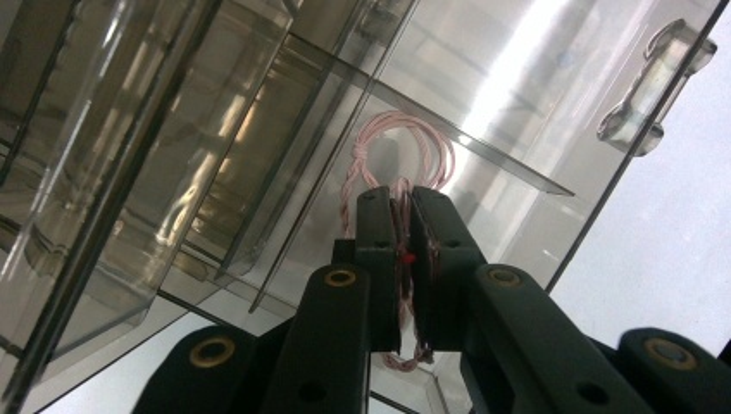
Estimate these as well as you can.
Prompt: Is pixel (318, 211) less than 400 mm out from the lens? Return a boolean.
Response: True

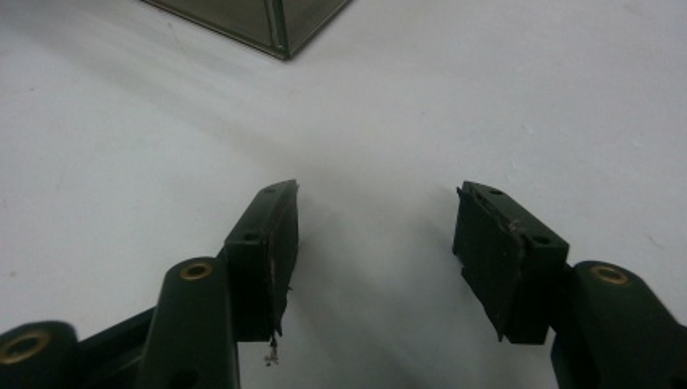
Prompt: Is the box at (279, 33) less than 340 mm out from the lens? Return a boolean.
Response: True

